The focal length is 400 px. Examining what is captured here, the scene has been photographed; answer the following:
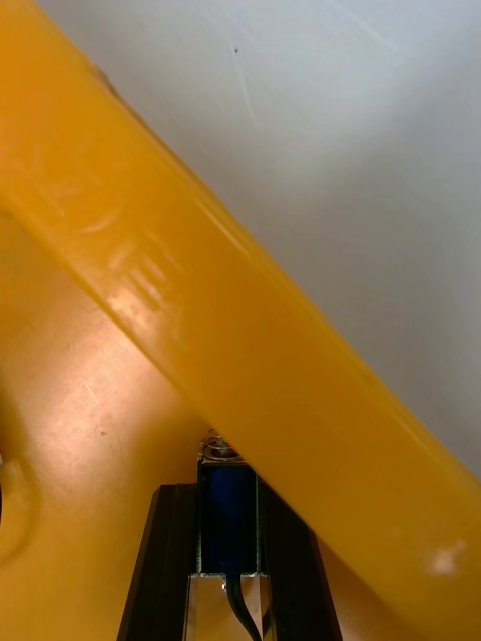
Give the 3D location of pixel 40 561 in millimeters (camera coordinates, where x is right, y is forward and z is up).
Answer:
(-56, 114, -74)

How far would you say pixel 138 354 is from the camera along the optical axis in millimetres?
109

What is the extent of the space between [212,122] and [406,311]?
0.07 meters

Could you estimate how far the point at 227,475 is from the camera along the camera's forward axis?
3.81 inches

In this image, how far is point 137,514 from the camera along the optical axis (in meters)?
0.11

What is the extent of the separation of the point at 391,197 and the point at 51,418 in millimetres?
112

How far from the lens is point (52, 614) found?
115 mm

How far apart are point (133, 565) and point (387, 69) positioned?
0.508 feet

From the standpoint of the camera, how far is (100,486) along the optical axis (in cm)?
11.2

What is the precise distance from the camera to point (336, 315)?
0.355ft

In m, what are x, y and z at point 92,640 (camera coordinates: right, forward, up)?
(-0.041, 0.115, -0.098)

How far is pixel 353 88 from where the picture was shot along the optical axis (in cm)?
10.3

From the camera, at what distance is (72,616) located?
0.12 metres

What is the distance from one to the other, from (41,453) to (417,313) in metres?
0.11

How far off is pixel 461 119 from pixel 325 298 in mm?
59

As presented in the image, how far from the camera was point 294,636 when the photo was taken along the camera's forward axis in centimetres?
6.2

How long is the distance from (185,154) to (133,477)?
91 millimetres

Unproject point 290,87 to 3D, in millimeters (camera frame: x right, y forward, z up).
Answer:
(16, 104, 59)
